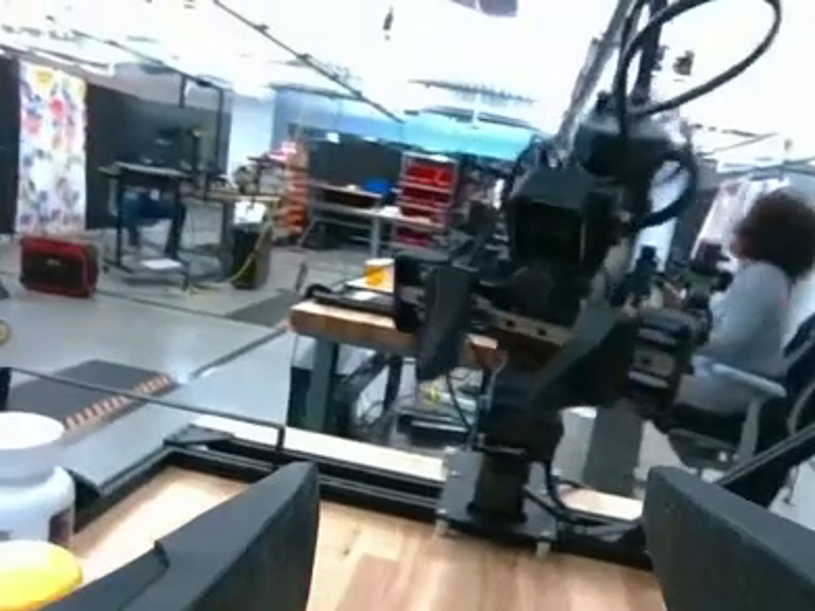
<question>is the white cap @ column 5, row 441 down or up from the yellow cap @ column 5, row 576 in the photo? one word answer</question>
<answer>Up.</answer>
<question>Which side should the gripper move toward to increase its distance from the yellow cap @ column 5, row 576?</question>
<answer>Right.</answer>
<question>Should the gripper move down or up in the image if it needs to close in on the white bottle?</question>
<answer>Down.</answer>
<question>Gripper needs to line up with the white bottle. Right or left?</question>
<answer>Left.</answer>
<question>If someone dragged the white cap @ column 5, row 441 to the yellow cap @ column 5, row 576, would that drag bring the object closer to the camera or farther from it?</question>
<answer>Closer.</answer>
